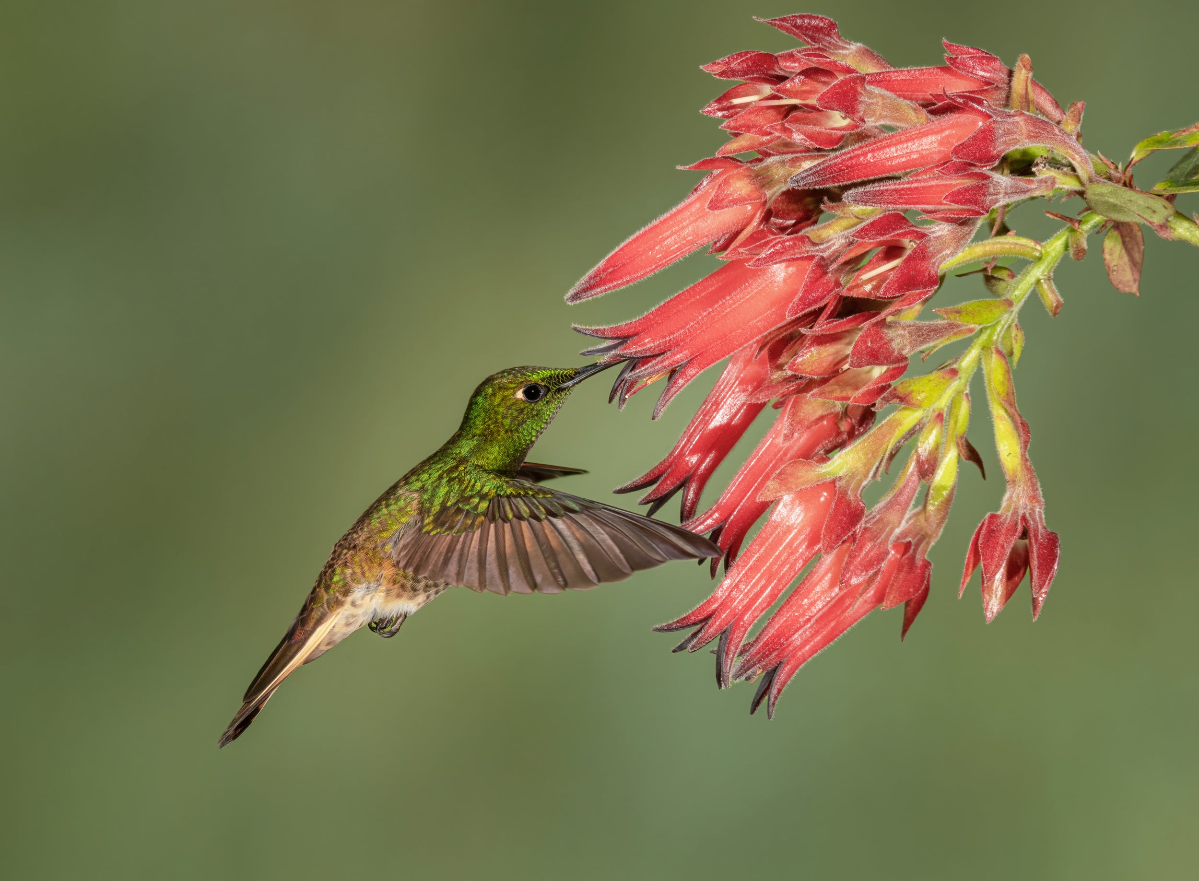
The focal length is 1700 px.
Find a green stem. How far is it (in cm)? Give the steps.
Location: (1017, 302)
Endpoints: (933, 408), (1089, 211)
Apparent span = sqrt((1089 - 933)^2 + (408 - 211)^2) = 251 px
Physical span ≈ 3.8 cm
Distance = focal length * physical span / apparent span = 1700 * 3.8 / 251 = 25.7 cm
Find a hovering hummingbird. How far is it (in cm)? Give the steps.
Location: (473, 530)
Endpoints: (221, 738), (584, 472)
Apparent span = sqrt((584 - 221)^2 + (738 - 472)^2) = 450 px
Physical span ≈ 8.7 cm
Distance = focal length * physical span / apparent span = 1700 * 8.7 / 450 = 32.9 cm
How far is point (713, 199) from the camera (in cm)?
26.4
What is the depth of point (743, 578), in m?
0.278
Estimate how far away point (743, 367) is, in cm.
27.8
